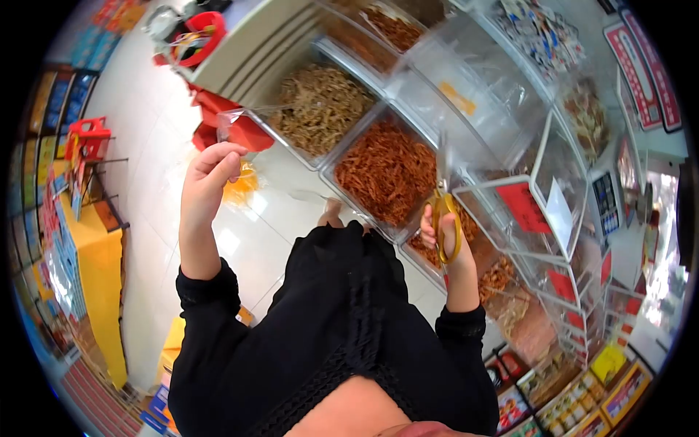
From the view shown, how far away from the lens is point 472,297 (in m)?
0.335

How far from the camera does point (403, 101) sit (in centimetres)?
54.9

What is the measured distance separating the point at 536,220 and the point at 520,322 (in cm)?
89.6

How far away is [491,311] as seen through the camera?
862mm

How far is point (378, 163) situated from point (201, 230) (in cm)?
47.9

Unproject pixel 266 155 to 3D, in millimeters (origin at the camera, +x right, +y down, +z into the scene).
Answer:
(-471, -327, 1155)

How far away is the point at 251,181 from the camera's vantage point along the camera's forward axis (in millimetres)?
1258

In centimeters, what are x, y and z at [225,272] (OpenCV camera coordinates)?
(-20.6, 9.5, 31.8)

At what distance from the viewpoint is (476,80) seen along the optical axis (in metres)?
0.517

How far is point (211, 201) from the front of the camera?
0.698 feet

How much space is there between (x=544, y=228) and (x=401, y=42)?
2.074 ft

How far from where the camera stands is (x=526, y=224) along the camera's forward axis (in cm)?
42.0

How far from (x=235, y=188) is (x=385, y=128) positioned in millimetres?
931

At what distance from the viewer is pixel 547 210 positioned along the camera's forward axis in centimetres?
32.8

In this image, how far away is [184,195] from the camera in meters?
0.204

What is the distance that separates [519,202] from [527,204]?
0.076 ft

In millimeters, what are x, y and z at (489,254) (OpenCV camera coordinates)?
(538, 158, 752)
